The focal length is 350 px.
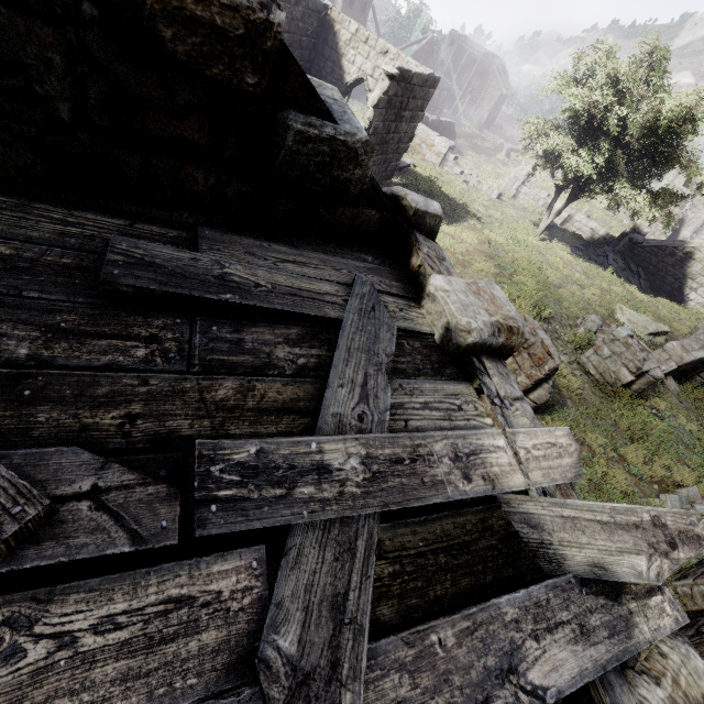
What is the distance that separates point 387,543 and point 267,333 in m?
1.26

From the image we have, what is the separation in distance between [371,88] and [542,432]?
56.7ft

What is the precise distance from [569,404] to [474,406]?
8.17 metres

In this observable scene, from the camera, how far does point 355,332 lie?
2230 mm

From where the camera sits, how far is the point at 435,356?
2553mm

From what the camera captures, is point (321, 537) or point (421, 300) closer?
point (321, 537)

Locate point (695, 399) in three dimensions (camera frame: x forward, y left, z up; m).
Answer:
(11.98, -11.70, -1.63)

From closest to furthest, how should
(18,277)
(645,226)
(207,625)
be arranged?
(207,625) → (18,277) → (645,226)

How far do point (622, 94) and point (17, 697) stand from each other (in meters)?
26.2

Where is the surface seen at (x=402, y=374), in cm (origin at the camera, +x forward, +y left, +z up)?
(229, -33, -15)

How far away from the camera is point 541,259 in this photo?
65.1ft

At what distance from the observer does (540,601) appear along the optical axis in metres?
1.63

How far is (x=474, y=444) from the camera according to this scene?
2.06m

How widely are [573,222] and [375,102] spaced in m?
25.0

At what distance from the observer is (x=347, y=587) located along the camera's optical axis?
1332 mm

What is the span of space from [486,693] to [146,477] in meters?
1.50

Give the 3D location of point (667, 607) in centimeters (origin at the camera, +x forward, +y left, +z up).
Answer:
(193, -173, -140)

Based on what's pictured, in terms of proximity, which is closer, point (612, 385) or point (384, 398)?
point (384, 398)

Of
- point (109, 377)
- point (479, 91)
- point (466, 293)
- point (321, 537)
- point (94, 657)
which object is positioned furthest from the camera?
point (479, 91)

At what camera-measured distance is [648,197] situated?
17391 millimetres

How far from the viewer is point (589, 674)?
1.54m

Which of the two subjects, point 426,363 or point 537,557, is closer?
point 537,557

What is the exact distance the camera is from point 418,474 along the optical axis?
176 centimetres
